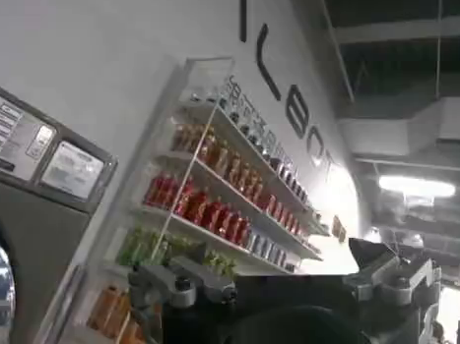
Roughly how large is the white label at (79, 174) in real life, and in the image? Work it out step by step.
True span ~ 9.7 cm
Edges: (51, 160), (95, 182)
Span in the image = sqrt((95 - 51)**2 + (182 - 160)**2) = 49 px
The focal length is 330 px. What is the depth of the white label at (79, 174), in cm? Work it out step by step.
Distance = focal length * true span / span in the image = 330 * 9.7 / 49 = 65.3 cm
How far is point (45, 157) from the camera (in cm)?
58.5
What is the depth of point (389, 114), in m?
4.63
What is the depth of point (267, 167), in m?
2.40
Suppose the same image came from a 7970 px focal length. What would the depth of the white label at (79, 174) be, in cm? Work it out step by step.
Distance = focal length * true span / span in the image = 7970 * 9.7 / 49 = 1577.7 cm
